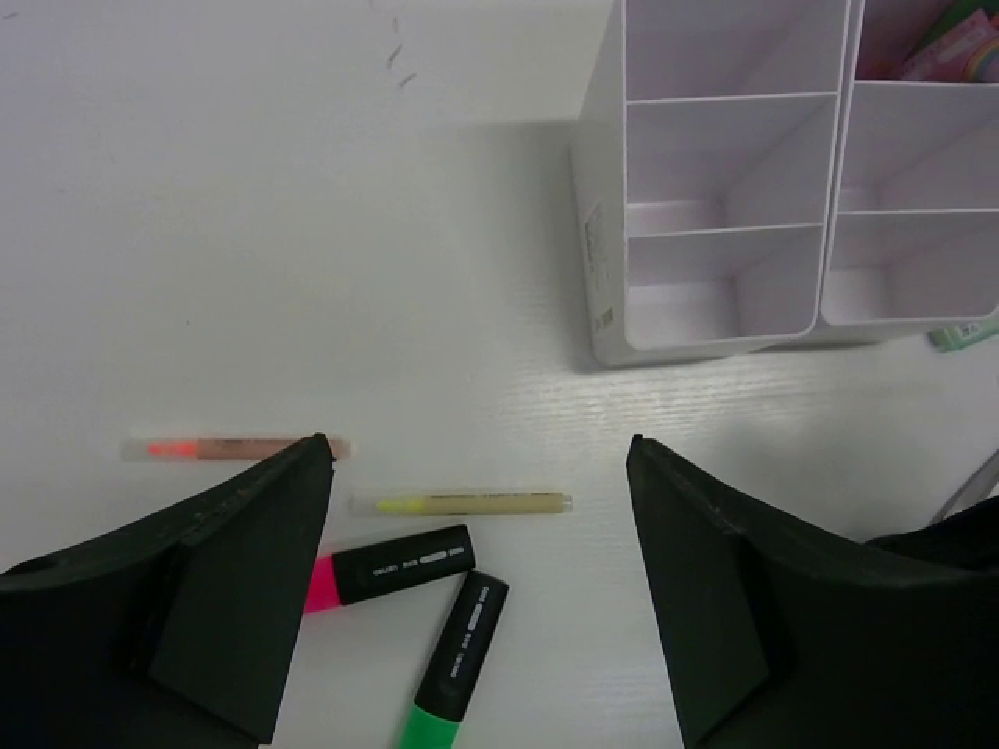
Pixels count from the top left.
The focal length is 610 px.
What's the straight-line gap from fingertip to the green highlighter @ (x=445, y=690)? (Unit: centimetres) Tell me briefly.
Answer:
Something like 21.8 centimeters.
how far ahead of the gripper tips is the pink highlighter @ (x=355, y=576) along its axis
(Unit: centimetres) Tell me briefly.
Answer:
The pink highlighter @ (x=355, y=576) is 4.2 centimeters ahead.
Sideways, where's the pink highlighter @ (x=355, y=576) compared to the fingertips? (Unit: centimetres) Tell me briefly.
Answer:
Probably 7.1 centimeters to the left.
